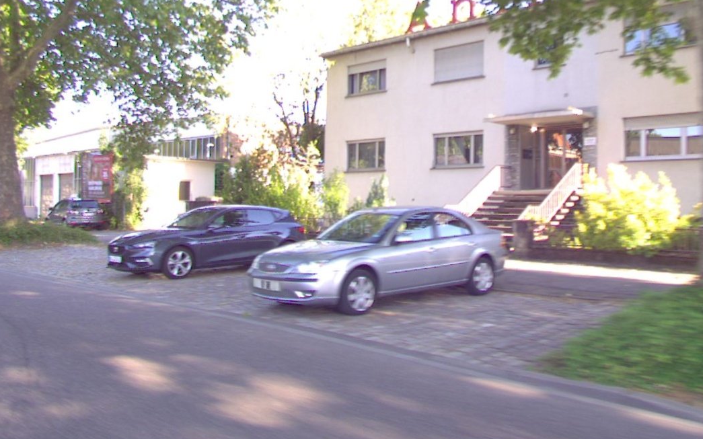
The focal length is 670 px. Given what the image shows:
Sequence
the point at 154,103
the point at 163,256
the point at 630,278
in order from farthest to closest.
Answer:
1. the point at 154,103
2. the point at 163,256
3. the point at 630,278

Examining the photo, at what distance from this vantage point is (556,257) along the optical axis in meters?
16.0

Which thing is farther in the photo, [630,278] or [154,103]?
[154,103]

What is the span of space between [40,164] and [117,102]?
1877 inches

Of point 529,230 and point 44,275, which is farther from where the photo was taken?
point 529,230

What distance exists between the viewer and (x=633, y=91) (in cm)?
1954

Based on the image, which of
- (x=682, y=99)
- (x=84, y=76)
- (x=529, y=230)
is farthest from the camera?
(x=84, y=76)

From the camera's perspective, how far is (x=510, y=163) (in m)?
22.9

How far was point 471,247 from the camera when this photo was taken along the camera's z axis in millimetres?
10625

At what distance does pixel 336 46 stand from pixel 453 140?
849 cm

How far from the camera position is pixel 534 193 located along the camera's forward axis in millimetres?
20692

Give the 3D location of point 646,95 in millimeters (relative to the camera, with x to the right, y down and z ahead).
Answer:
(8868, -3618, 19207)

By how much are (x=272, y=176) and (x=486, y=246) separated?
1454 cm

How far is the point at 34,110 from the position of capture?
28522mm

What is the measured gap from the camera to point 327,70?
3324 centimetres

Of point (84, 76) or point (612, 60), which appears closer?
point (612, 60)

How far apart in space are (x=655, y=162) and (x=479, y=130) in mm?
6740

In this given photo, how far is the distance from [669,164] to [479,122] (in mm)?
7126

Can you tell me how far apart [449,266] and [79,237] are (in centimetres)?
1679

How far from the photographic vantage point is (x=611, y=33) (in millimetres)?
19975

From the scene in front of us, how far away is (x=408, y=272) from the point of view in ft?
31.5

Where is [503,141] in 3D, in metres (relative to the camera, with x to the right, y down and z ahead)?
(5.36, -2.66, 23.11)

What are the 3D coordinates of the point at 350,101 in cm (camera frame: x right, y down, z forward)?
(2, -499, 2896)
